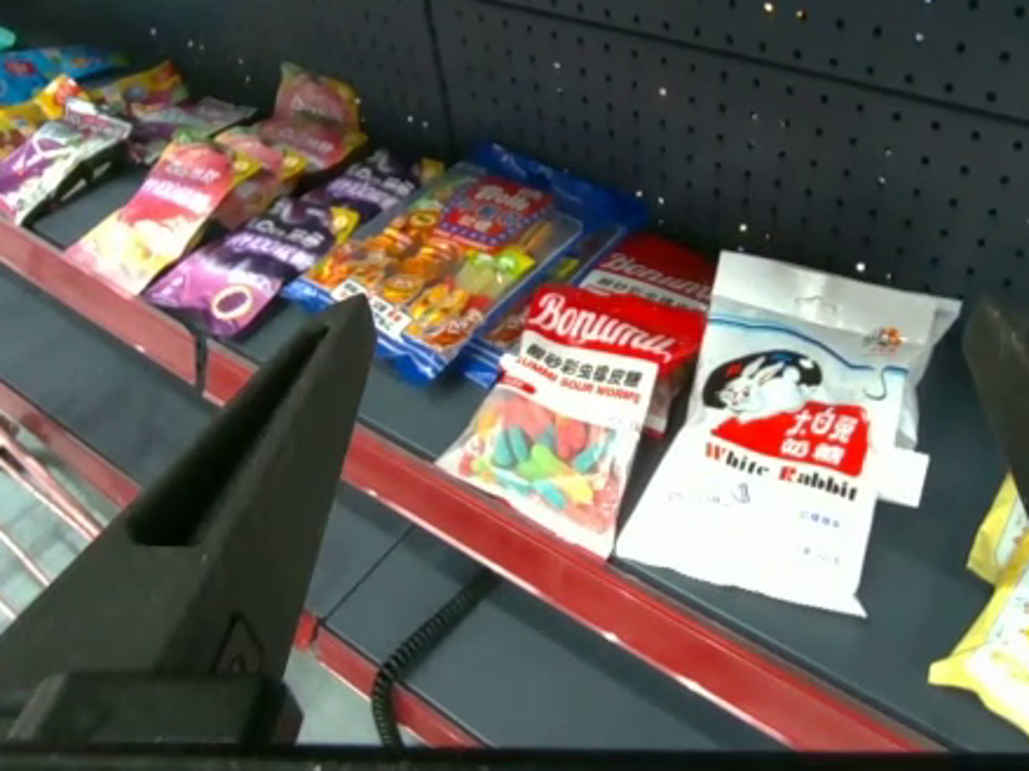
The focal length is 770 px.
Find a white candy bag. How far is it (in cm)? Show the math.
Position in the image: (788, 453)
Edge pixels: (690, 402), (925, 466)
Size in pixels = √((925 − 690)² + (466 − 402)²) = 244 px
Physical size ≈ 14.1 cm
Depth = focal length × physical size / size in pixels = 770 × 14.1 / 244 = 44.5 cm
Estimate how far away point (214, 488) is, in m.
0.089
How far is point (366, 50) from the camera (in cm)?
70.7
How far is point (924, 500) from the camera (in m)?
0.456
